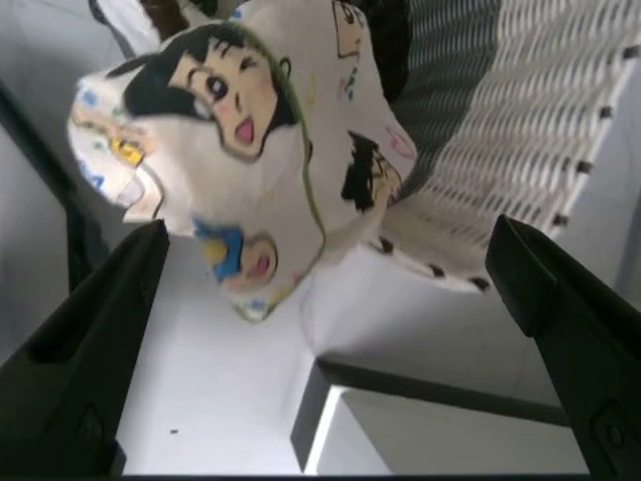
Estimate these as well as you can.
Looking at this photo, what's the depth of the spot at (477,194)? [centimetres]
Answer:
about 33.8 cm
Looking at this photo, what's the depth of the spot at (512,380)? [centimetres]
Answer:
about 87.4 cm
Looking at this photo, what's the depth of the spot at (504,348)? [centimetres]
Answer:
about 85.9 cm
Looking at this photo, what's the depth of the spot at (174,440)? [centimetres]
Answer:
about 71.5 cm
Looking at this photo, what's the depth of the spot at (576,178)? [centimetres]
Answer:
about 27.4 cm
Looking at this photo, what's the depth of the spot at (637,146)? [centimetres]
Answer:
about 86.9 cm
